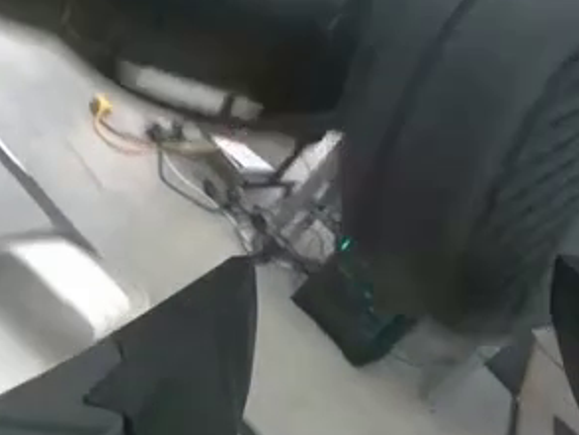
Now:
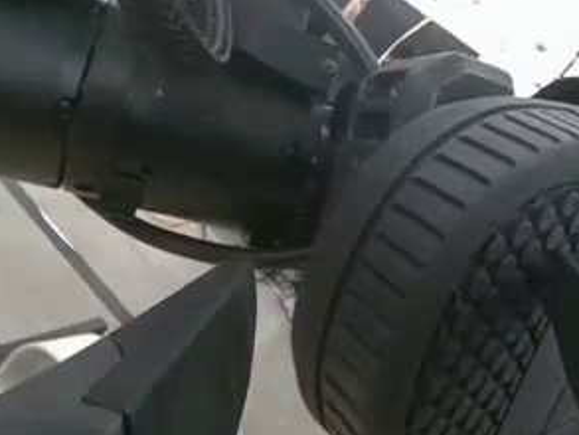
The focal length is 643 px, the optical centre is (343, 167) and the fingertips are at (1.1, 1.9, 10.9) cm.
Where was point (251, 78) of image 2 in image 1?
out of view
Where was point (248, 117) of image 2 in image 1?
out of view
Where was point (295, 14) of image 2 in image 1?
out of view
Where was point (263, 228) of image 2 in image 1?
[276, 102]
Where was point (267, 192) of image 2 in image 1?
[281, 59]
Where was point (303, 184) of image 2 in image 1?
[322, 49]
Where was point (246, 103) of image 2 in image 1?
out of view
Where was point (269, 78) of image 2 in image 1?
out of view
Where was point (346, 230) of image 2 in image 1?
[399, 67]
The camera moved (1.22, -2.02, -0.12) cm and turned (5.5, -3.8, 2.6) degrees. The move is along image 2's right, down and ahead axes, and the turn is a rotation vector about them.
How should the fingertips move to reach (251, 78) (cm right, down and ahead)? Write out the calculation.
In image 1: out of view, so can't triangulate
Depth by eye ~ 17.7 cm
Right of the camera = (x - centre x) * depth / focal length = (251 - 343) * 17.7 / 643 = -2.5 cm
Down from the camera = (y - centre y) * depth / focal length = (78 - 167) * 17.7 / 643 = -2.4 cm
Offset = (right, down, depth) - fingertips = (-2.5, -2.4, 17.7) - (1.1, 1.9, 10.9) = (-3.6, -4.3, 6.8) cm
Between the fingers? no
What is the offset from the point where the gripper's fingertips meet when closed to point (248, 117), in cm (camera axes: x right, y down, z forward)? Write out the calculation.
In image 1: out of view, so can't triangulate
Depth by eye ~ 17.4 cm
Right of the camera = (x - centre x) * depth / focal length = (248 - 343) * 17.4 / 643 = -2.6 cm
Down from the camera = (y - centre y) * depth / focal length = (117 - 167) * 17.4 / 643 = -1.4 cm
Offset = (right, down, depth) - fingertips = (-2.6, -1.4, 17.4) - (1.1, 1.9, 10.9) = (-3.7, -3.3, 6.5) cm
Between the fingers? no
